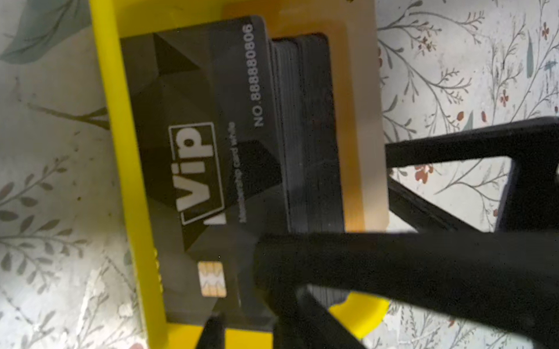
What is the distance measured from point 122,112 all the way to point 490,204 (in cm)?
28.8

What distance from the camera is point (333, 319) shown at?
0.332 ft

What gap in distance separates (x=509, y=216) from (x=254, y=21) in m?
0.12

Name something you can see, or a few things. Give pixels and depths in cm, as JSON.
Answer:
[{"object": "cards", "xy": [311, 129], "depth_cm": 12.3}]

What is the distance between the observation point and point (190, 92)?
112 mm

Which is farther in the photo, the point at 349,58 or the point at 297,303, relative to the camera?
the point at 349,58

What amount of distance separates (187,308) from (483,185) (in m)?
0.24

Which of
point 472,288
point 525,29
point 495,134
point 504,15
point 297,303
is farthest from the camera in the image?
point 525,29

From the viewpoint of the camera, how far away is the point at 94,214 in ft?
0.41

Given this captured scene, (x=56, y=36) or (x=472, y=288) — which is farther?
(x=56, y=36)

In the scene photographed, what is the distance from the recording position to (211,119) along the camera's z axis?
11.4cm

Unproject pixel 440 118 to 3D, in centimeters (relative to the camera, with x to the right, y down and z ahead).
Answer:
(9.9, -3.4, 25.0)

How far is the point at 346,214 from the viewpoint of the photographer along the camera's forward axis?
137mm

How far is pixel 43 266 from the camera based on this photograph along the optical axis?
0.12m

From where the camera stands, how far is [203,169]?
0.12 m

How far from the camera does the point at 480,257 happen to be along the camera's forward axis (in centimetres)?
7.4

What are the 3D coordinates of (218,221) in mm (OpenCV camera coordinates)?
(-19, 13, 122)

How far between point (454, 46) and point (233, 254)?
203 mm
